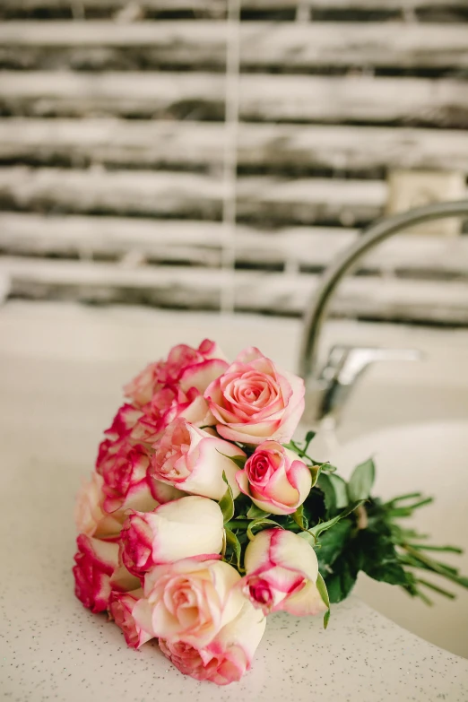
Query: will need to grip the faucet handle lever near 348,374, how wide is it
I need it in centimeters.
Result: 3.8 centimeters
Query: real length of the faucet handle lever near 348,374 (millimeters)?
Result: 108 millimeters
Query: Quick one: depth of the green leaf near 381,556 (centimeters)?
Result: 53.1 centimeters
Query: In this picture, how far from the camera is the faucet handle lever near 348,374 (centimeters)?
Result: 74.6 centimeters
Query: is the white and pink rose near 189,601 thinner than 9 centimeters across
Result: Yes
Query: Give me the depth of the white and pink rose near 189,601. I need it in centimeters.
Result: 44.9 centimeters
